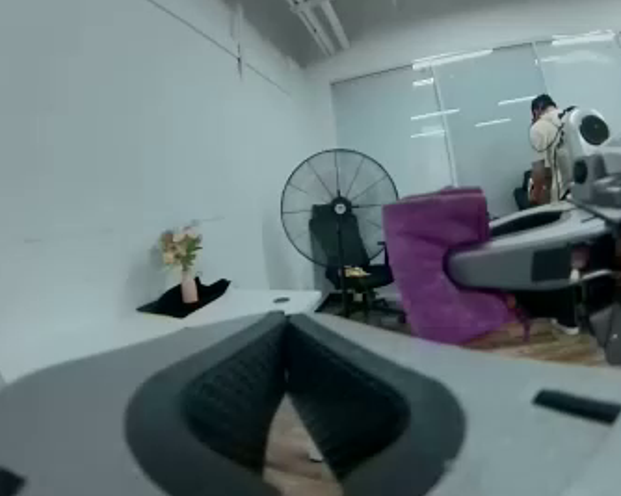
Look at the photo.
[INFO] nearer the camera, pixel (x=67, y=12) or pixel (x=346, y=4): Pixel (x=67, y=12)
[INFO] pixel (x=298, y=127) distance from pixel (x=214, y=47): 1.32 m
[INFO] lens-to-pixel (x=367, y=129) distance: 2.77 m
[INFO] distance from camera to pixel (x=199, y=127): 1.32 m
